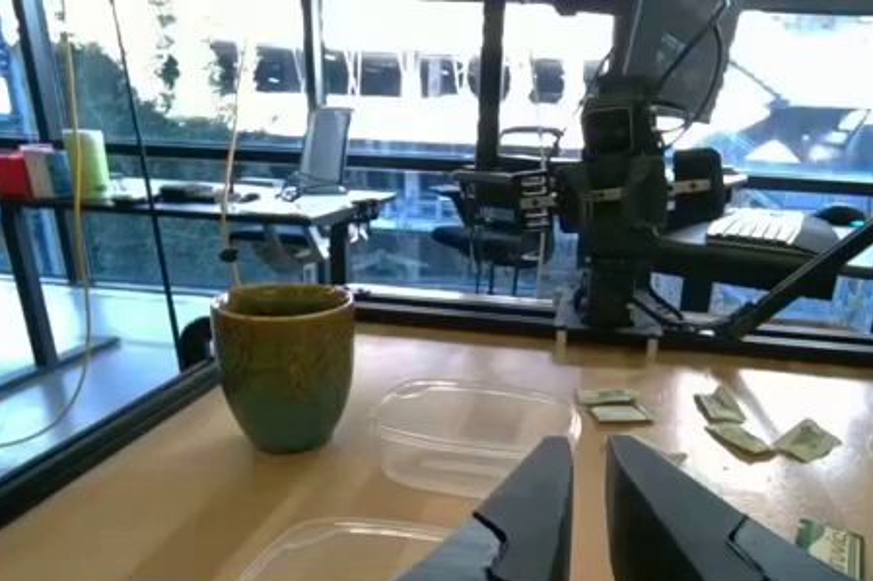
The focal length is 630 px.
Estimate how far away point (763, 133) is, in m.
2.966
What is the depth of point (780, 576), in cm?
6.0
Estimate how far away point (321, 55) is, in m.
3.097
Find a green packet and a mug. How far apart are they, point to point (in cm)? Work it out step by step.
Green packet: at (837, 545), depth ≈ 40.0 cm
Mug: at (282, 323), depth ≈ 42.5 cm
Offset across the image ≈ 39.0 cm
Depth offset = 42.5 − 40.0 = 2.5 cm
Total distance = √(offset across the image² + depth offset²) = √(39.0² + 2.5²) = 39.1 cm
